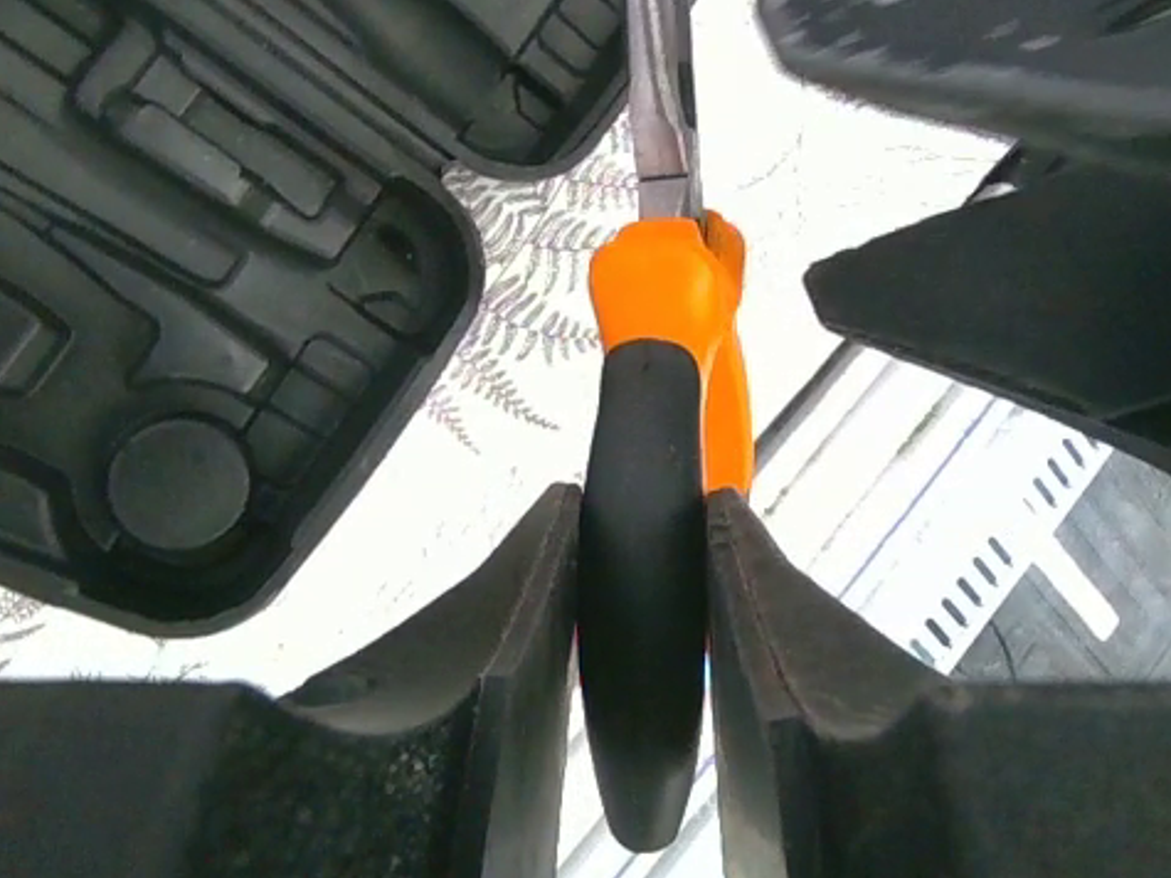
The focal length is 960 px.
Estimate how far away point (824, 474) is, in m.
0.366
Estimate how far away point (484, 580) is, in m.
0.102
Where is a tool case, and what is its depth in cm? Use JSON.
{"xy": [195, 25], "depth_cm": 23.6}
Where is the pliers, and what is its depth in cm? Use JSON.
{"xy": [671, 432], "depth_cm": 13.5}
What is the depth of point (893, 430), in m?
0.378
